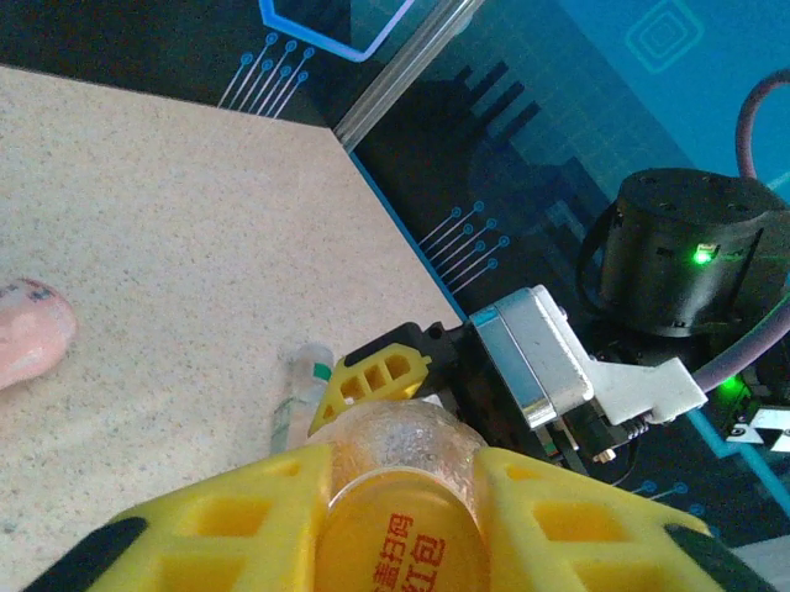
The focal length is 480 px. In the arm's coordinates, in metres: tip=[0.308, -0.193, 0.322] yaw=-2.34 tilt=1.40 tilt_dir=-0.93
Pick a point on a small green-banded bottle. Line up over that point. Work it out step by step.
Small green-banded bottle: at (298, 395)
Spot straight below the gripper: (401, 471)
Error right in the image ≈ 0.108 m (measured in the arm's xy plane; from this camera angle, the point appears left of the landing spot)
Error up in the image ≈ 0.227 m
Image right, in the arm's axes = (cos(yaw), sin(yaw)) = (cos(-2.34), sin(-2.34)) = (-0.696, -0.718)
Image up, in the arm's axes = (-sin(yaw), cos(yaw)) = (0.718, -0.696)
Move = error right · image right + error up · image up = 0.108 · (-0.696, -0.718) + 0.227 · (0.718, -0.696) = (0.088, -0.236) m
Goal = tip + move = (0.308, -0.193) + (0.088, -0.236) = (0.396, -0.429) m
Length of the move = √(0.088² + (-0.236)²) = 0.252 m
Lined up already (within 0.02 m)? 0.252 ≥ 0.02, so no
